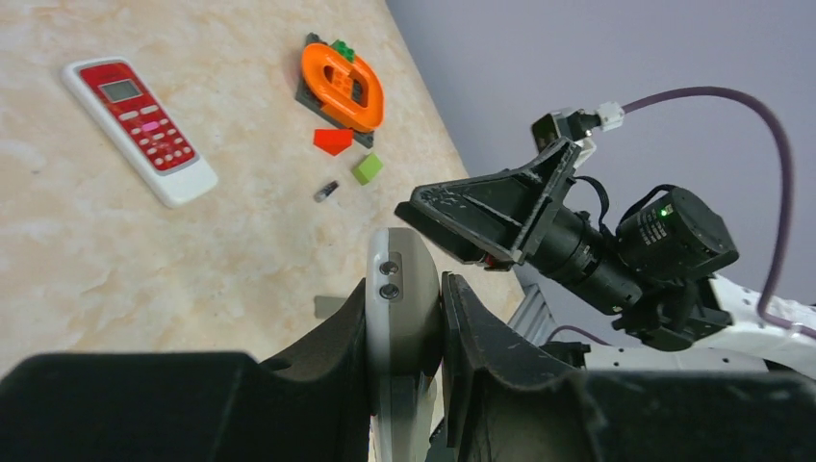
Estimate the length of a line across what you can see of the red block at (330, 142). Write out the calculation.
True size ≈ 4.7 cm
Endpoints: (314, 142), (351, 142)
Size in pixels = 351 - 314 = 37 px
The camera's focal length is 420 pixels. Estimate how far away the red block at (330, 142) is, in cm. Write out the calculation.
Distance from the camera = focal length × true size / size in pixels = 420 × 4.7 / 37 = 53.4 cm
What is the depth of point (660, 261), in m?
0.300
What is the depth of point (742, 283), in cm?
70.3
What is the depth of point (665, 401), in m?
0.032
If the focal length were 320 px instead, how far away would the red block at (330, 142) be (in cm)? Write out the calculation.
Distance from the camera = focal length × true size / size in pixels = 320 × 4.7 / 37 = 40.6 cm
